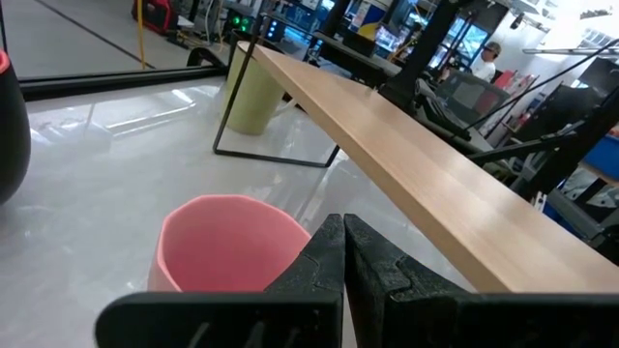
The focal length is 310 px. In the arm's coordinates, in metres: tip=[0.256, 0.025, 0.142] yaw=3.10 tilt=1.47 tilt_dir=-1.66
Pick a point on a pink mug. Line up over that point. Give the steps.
Pink mug: at (227, 243)
Spot straight below the gripper: below the image
Gap right in the image ≈ -0.031 m
Gap up in the image ≈ 0.074 m
Image right, in the arm's axes = (cos(yaw), sin(yaw)) = (cos(3.10), sin(3.10)) = (-0.999, 0.042)
Image up, in the arm's axes = (-sin(yaw), cos(yaw)) = (-0.042, -0.999)
Move = gap right · image right + gap up · image up = -0.031 · (-0.999, 0.042) + 0.074 · (-0.042, -0.999) = (0.028, -0.075) m
New position = tip + move = (0.256, 0.025) + (0.028, -0.075) = (0.284, -0.050) m
Length of the move = √(0.028² + (-0.075)²) = 0.080 m
Lined up to begin with (within 0.02 m)? 0.080 ≥ 0.02, so no
